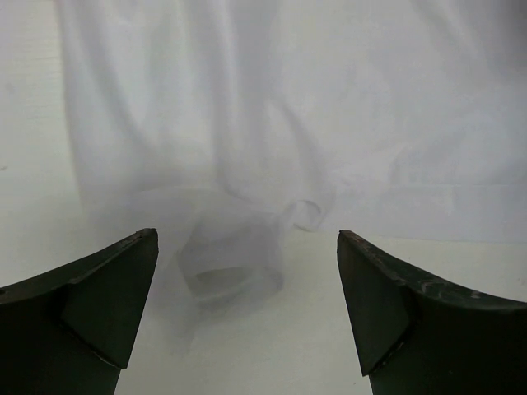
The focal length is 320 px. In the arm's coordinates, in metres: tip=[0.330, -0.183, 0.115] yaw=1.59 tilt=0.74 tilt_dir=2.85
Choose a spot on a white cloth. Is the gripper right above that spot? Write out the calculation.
White cloth: pixel (233, 123)
Spot straight below the gripper: (216, 198)
Error right in the image: about 0.014 m
Error up in the image: about 0.057 m
Image right, in the arm's axes = (cos(yaw), sin(yaw)) = (cos(1.59), sin(1.59)) = (-0.019, 1.000)
Image up, in the arm's axes = (-sin(yaw), cos(yaw)) = (-1.000, -0.019)
Move = error right * image right + error up * image up = 0.014 * (-0.019, 1.000) + 0.057 * (-1.000, -0.019) = (-0.057, 0.013) m
Target = tip + move = (0.330, -0.183) + (-0.057, 0.013) = (0.273, -0.170) m
Distance to move = sqrt((-0.057)^2 + 0.013^2) = 0.058 m
Lined up (within 0.02 m)? 0.058 >= 0.02, so no
